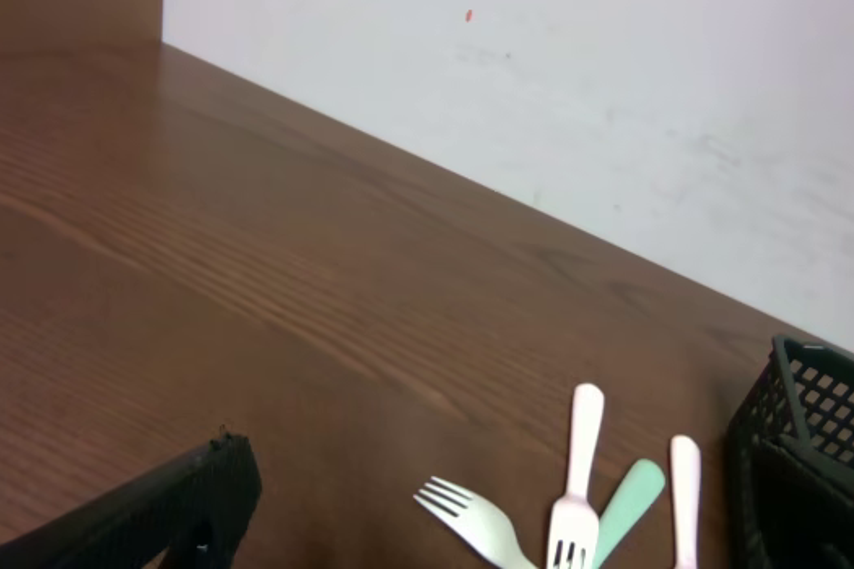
How far must I translate sideways so my jaws align with the white fork at <576, 521>?
Answer: 4.5 cm right
Is the fingertip distance to the black basket at <822, 400> shorter than 50 cm? (yes/no)
Answer: yes
How far does the white fork at <576, 521> lie from the point of view of this shot?
Answer: 30.0 cm
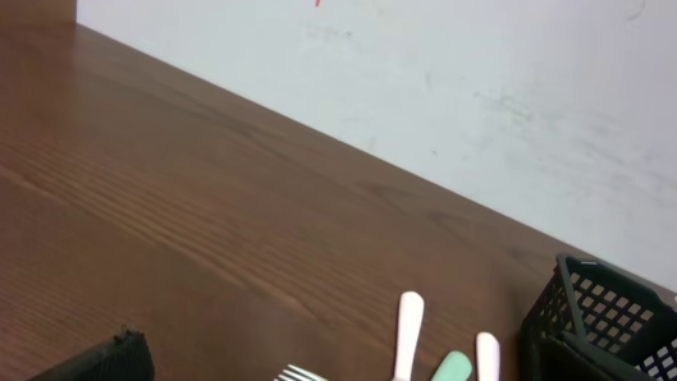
How far must I translate sideways so my jaws align with the black basket at <595, 304>?
Answer: 23.2 cm right
How far does the black basket at <595, 304> lie from the point of view of this shot?
Answer: 37.7 cm
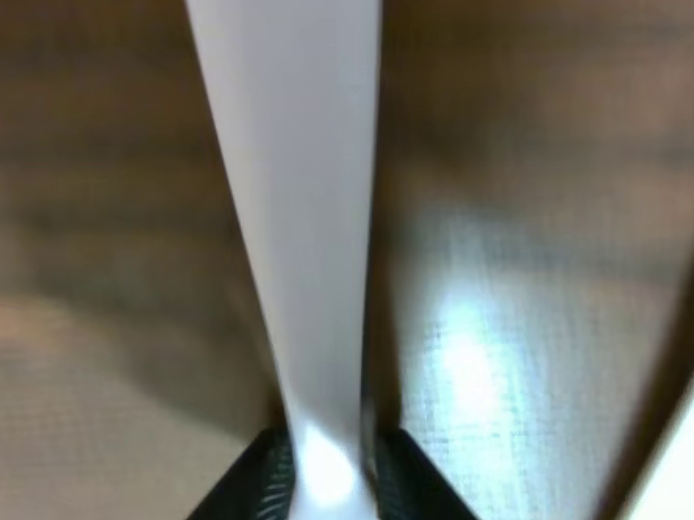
How far must I translate sideways so my jaws align with the white spoon at <683, 509>?
Answer: 7.4 cm right
How far does the white spoon at <683, 509> lie from the point of view of this shot?
Answer: 10.2 cm
